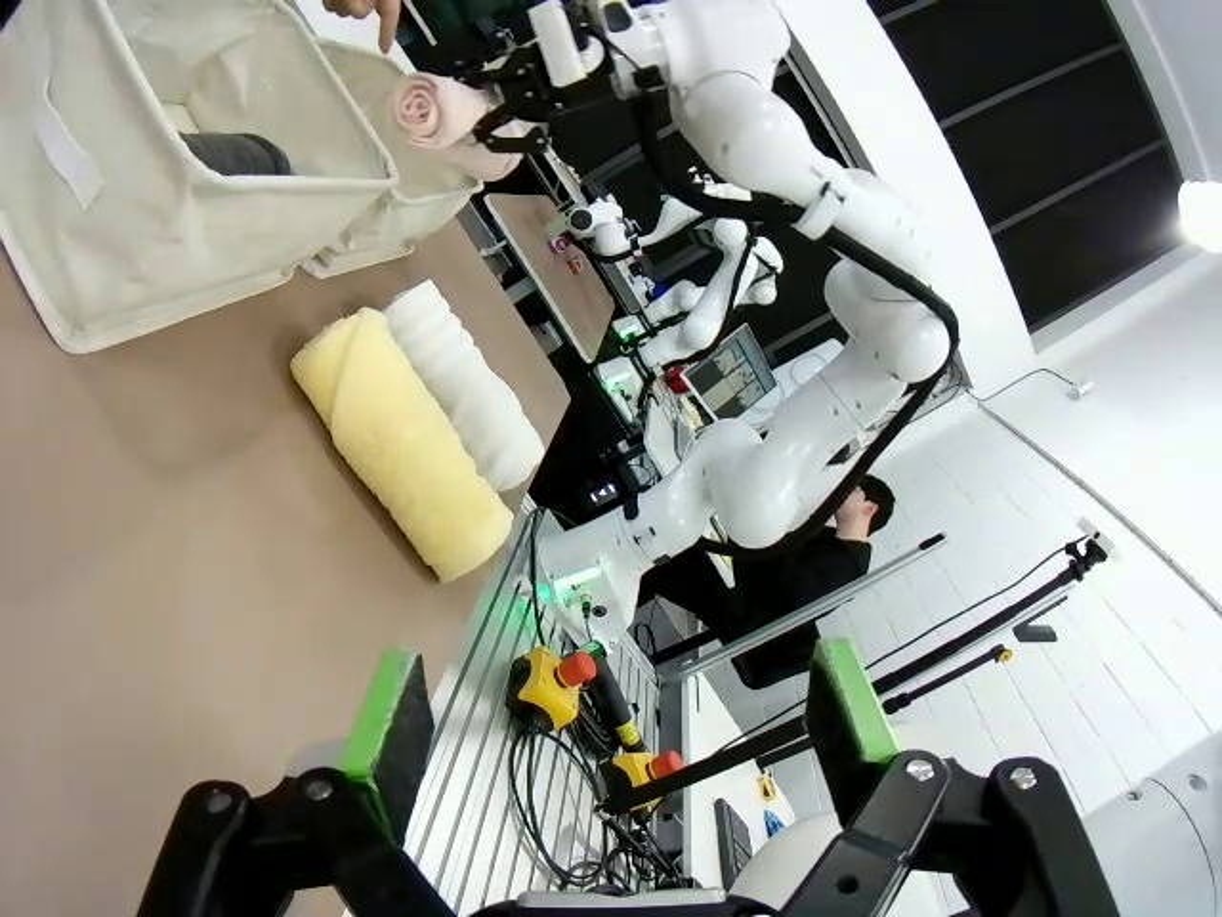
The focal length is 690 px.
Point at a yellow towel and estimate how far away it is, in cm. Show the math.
Position in the image: (403, 440)
Edges: (324, 328), (478, 565)
Apparent size = √((478 - 324)² + (565 - 328)²) = 283 px
Actual size ≈ 21.3 cm
Distance from the camera = focal length · actual size / apparent size = 690 · 21.3 / 283 = 51.9 cm
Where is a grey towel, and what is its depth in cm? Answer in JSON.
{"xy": [239, 155], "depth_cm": 40.7}
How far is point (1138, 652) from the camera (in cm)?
215.9
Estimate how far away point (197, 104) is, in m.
0.48
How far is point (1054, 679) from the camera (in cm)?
234.7
